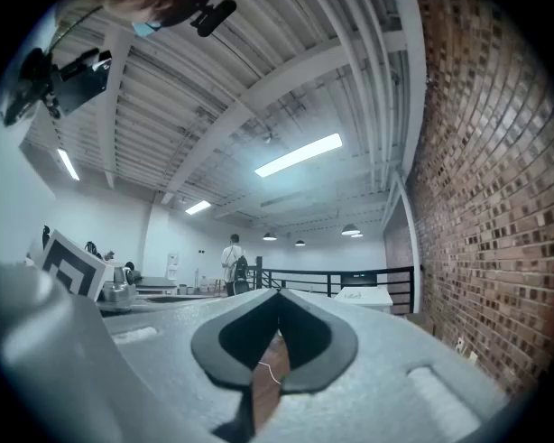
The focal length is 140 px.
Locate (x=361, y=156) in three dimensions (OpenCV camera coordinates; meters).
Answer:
(1.540, -1.188, 2.117)

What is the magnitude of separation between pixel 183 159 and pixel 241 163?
1173mm

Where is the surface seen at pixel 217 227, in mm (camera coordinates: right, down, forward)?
(-2271, 246, 5021)

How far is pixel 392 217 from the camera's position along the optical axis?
3.364 meters

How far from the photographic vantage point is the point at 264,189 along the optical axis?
135.51 inches

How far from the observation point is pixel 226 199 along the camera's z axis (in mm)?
4174

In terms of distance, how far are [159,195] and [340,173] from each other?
16.011ft

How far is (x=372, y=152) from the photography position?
157.7cm

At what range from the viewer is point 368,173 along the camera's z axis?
2.641 meters

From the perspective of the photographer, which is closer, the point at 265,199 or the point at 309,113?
the point at 309,113

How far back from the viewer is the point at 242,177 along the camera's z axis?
298.1 cm

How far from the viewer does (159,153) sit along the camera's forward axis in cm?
200.2

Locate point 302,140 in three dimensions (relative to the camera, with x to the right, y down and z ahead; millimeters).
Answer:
(405, -1289, 1955)

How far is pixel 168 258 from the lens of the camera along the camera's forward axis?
3.400 metres

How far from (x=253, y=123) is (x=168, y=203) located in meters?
3.753

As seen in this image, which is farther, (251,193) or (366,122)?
(251,193)

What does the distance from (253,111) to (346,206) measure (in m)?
3.703

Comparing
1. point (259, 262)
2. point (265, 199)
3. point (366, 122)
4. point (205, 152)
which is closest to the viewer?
point (366, 122)

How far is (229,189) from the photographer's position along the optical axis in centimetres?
357.2

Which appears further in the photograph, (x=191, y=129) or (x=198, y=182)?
(x=198, y=182)

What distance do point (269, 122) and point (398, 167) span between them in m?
2.338

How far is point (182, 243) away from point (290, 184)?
3794mm

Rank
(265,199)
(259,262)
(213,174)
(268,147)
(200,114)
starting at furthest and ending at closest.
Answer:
1. (259,262)
2. (265,199)
3. (213,174)
4. (268,147)
5. (200,114)
